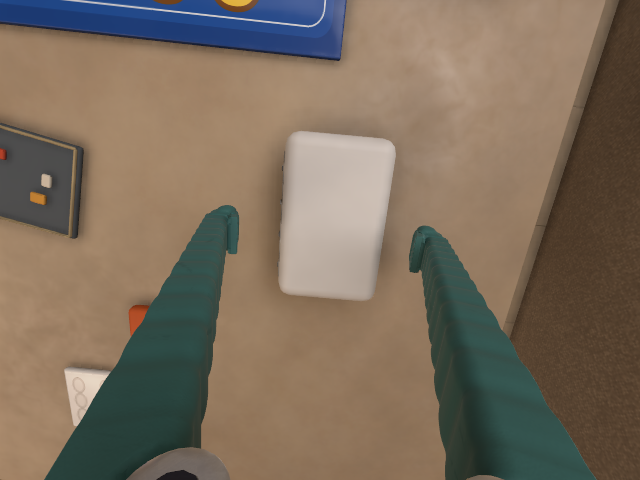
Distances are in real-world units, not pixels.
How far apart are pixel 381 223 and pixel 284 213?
0.108 metres

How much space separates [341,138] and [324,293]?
0.174 metres

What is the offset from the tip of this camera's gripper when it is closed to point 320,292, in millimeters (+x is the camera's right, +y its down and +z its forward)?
(-5, 67, 12)

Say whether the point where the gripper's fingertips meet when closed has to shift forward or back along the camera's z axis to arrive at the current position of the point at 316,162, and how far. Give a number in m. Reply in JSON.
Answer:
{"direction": "back", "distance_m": 0.027}

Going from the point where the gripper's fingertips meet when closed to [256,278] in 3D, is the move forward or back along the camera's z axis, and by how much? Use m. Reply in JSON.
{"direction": "forward", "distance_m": 0.094}

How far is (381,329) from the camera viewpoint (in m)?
0.416

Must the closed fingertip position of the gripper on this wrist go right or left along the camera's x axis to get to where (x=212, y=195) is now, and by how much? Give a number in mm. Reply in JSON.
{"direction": "left", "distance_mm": 154}

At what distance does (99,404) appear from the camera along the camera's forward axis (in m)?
0.058

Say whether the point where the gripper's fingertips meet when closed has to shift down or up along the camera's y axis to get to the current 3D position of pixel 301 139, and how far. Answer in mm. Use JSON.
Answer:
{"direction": "up", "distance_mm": 98}

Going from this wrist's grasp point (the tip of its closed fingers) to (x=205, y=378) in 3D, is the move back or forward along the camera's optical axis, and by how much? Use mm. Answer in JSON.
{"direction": "back", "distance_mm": 217}

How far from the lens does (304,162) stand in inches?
10.88

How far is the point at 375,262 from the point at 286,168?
0.144 metres

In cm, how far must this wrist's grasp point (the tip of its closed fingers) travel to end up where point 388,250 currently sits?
12.4

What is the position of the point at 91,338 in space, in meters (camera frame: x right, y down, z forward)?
(-0.366, 0.158, 0.427)

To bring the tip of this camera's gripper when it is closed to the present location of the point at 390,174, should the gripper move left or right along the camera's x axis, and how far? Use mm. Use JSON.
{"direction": "right", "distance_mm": 69}

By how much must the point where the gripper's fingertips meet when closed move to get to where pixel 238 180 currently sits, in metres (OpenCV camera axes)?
(-0.116, -0.076, 0.058)

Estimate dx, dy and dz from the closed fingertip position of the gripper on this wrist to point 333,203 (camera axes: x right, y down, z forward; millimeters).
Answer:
(9, -34, -16)

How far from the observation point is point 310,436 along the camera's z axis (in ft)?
1.548

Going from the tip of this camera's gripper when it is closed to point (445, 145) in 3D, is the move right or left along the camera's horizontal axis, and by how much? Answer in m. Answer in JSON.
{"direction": "right", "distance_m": 0.157}

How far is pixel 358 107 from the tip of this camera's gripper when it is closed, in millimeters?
171
